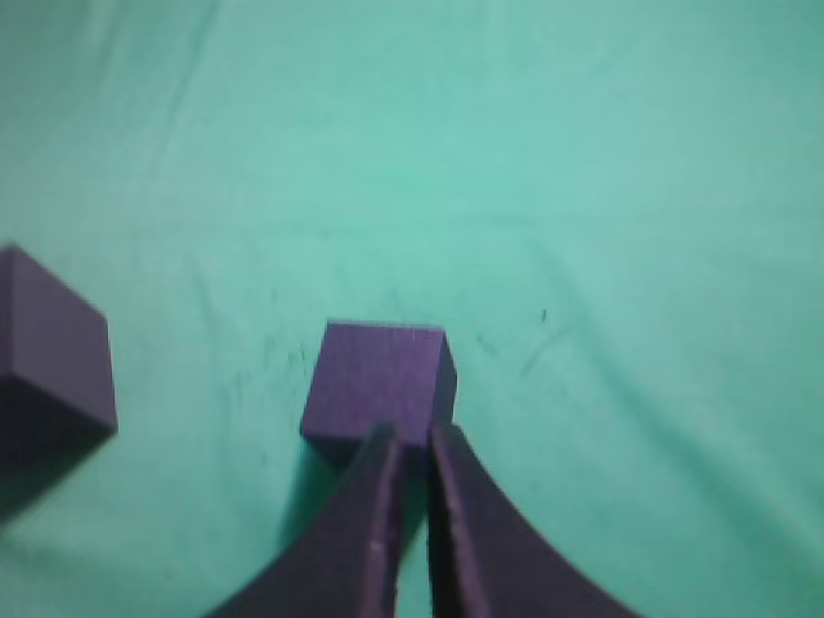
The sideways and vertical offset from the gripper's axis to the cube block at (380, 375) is 1 cm to the left and 8 cm down.
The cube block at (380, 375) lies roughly 16 cm from the fingertips.
